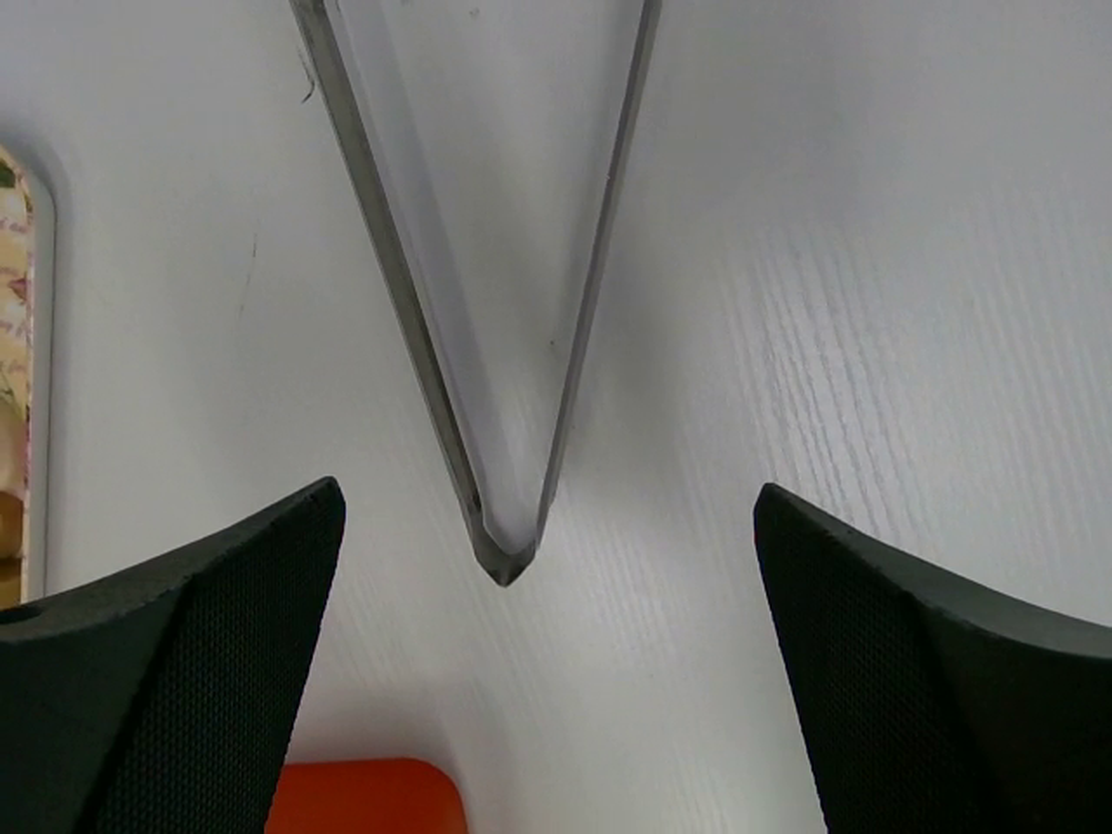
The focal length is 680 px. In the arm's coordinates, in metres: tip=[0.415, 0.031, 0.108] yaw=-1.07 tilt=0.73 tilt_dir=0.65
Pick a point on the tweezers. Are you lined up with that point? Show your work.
Tweezers: pixel (504, 565)
Going straight down, the gripper lands at: (583, 428)
Gap right in the picture ≈ -0.029 m
Gap up in the picture ≈ -0.053 m
Picture right, in the arm's axes = (cos(yaw), sin(yaw)) = (cos(-1.07), sin(-1.07)) = (0.480, -0.877)
Picture up, in the arm's axes = (-sin(yaw), cos(yaw)) = (0.877, 0.480)
Move = gap right * picture right + gap up * picture up = -0.029 * (0.480, -0.877) + (-0.053) * (0.877, 0.480) = (-0.060, 0.000) m
Goal = tip + move = (0.415, 0.031) + (-0.060, 0.000) = (0.355, 0.031) m
Length of the move = sqrt((-0.060)^2 + 0.000^2) = 0.060 m
Lined up (within 0.02 m)? 0.060 >= 0.02, so no
